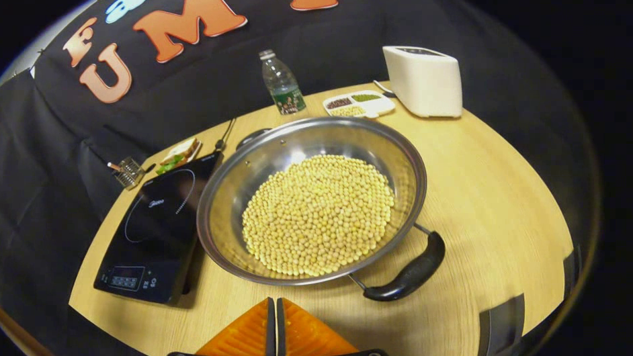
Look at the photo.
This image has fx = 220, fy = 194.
Depth of the point at <260, 144> minus depth of the point at <175, 260>, in centimeters? -> ~11 cm.
Please report the distance between the lens and the point at <386, 333>. I need it in centimeters. -> ~13 cm.
Distance between the point at <386, 333> and the point at <298, 211> please
I need it in centimeters. -> ~18 cm.
Which is farther out, the point at <298, 211> or the point at <314, 297>? -> The point at <298, 211>.
Compute the depth of the point at <408, 318> in camera coordinates. I need it in centimeters. -> ~14 cm.
Tell me the distance between the camera and the point at <230, 246>. I need it in centimeters. -> ~21 cm.
